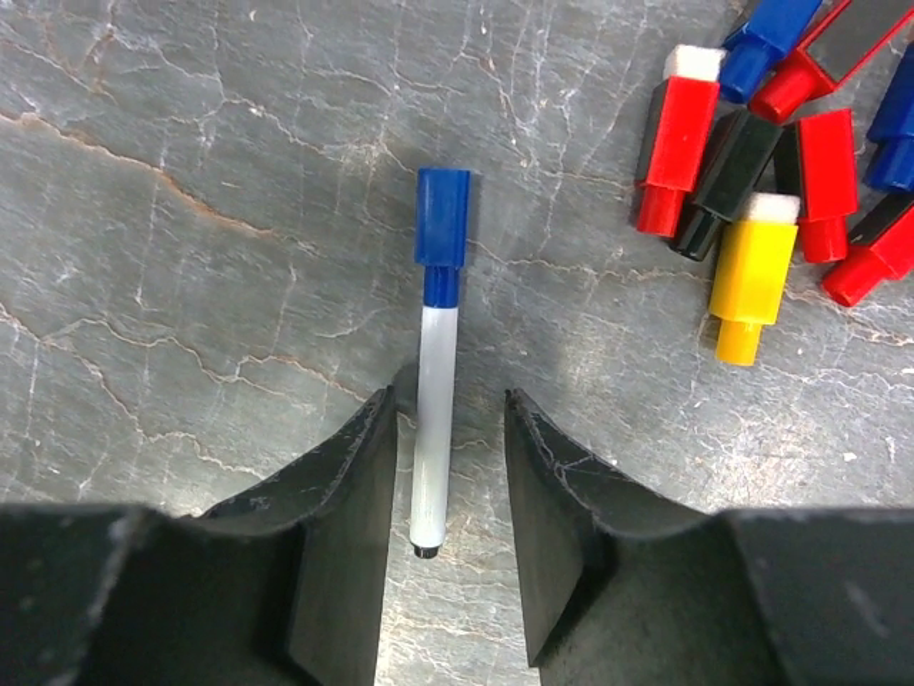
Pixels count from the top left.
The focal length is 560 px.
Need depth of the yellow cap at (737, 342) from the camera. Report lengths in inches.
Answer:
5.3 inches.
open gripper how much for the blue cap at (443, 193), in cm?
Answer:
About 1.2 centimeters.
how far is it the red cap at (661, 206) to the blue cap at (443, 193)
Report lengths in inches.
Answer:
2.0 inches or so.
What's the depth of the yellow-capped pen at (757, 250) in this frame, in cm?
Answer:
That's 12.9 centimeters.
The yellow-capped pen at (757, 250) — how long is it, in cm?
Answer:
It's 4.1 centimeters long.
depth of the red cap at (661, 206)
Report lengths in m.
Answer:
The depth is 0.130 meters.
